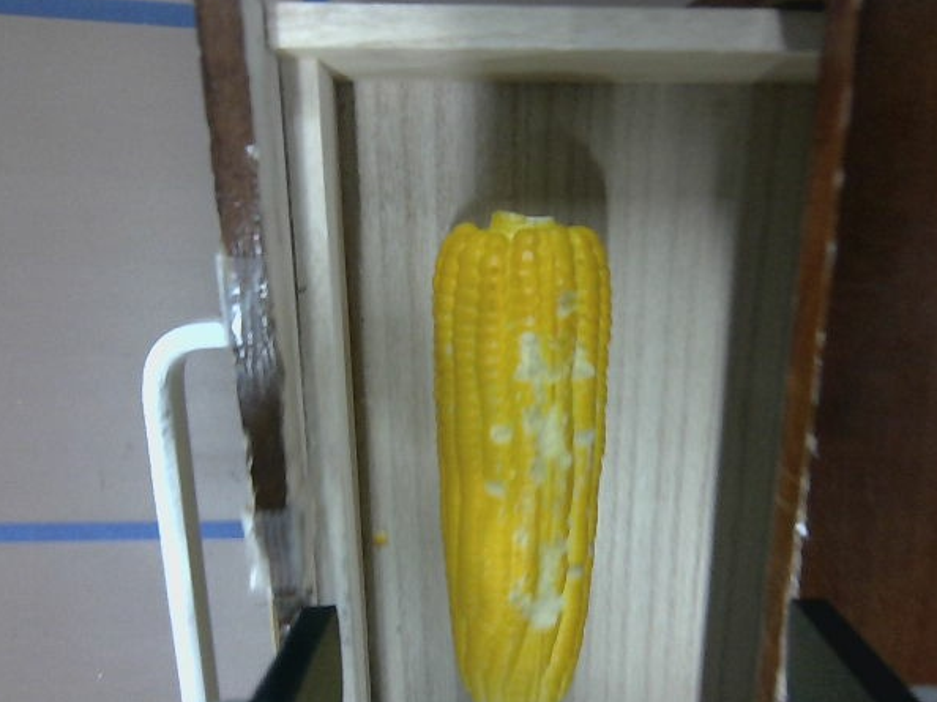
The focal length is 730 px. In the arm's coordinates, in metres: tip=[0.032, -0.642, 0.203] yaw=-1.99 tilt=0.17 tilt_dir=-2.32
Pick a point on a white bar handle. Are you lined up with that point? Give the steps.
White bar handle: pixel (166, 415)
Where the gripper would land: (520, 534)
Gap right in the image ~ -0.096 m
Gap up in the image ~ 0.036 m
Image right, in the arm's axes = (cos(yaw), sin(yaw)) = (cos(-1.99), sin(-1.99)) = (-0.407, -0.913)
Image up, in the arm's axes = (-sin(yaw), cos(yaw)) = (0.913, -0.407)
Move = gap right * image right + gap up * image up = -0.096 * (-0.407, -0.913) + 0.036 * (0.913, -0.407) = (0.072, 0.073) m
Target = tip + move = (0.032, -0.642) + (0.072, 0.073) = (0.104, -0.569) m
Distance to move = sqrt(0.072**2 + 0.073**2) = 0.103 m
Lined up (within 0.02 m)? 0.103 >= 0.02, so no
